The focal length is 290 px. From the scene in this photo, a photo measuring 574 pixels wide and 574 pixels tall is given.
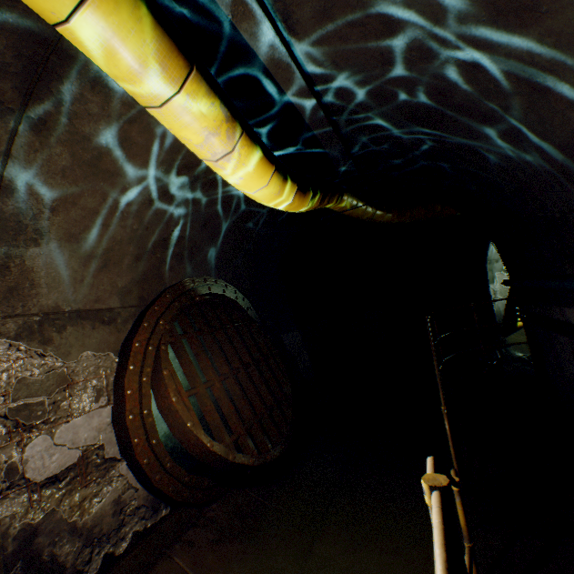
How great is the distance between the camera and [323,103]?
2967 millimetres

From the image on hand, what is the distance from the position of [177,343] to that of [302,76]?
3.19m

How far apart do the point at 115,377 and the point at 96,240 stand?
1.47 metres

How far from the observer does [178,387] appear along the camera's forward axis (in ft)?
11.0

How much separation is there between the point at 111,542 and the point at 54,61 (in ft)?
13.6

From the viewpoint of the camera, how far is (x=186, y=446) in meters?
3.19

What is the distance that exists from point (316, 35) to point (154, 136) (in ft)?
5.33

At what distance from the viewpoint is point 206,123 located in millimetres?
1786

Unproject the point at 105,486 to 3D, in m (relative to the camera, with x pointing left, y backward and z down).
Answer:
(1.84, -2.95, 2.02)

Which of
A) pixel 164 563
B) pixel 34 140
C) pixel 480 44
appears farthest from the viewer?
pixel 164 563

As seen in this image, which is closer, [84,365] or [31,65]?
[31,65]

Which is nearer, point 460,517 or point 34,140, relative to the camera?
point 34,140

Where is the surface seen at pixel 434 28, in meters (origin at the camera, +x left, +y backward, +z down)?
(-0.94, -1.85, -1.65)

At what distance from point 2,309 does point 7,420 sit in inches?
35.8

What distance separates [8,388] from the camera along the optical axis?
241 centimetres

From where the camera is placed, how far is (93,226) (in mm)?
2847

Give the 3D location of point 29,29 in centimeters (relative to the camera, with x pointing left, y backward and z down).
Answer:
(151, -171, -151)

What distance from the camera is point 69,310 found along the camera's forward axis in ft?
9.37

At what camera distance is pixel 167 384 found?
3.19 meters

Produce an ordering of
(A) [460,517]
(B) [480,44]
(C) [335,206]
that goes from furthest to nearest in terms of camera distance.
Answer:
(C) [335,206] > (A) [460,517] > (B) [480,44]

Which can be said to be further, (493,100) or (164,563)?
(164,563)

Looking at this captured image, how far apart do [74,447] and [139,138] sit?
2.96 metres

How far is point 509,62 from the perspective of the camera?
180 centimetres
